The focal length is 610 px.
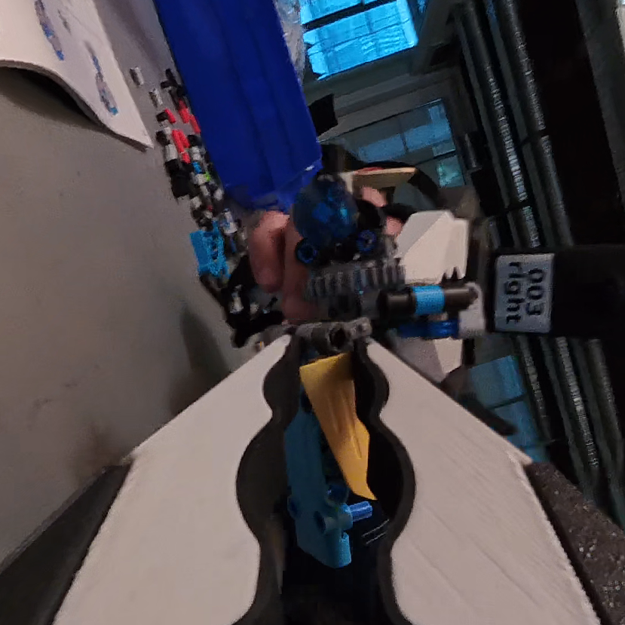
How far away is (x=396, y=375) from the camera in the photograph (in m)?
0.115

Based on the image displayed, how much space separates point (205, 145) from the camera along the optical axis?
1.989 feet

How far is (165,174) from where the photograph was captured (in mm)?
411

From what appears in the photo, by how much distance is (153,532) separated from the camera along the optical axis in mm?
79

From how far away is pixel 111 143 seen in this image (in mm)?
320
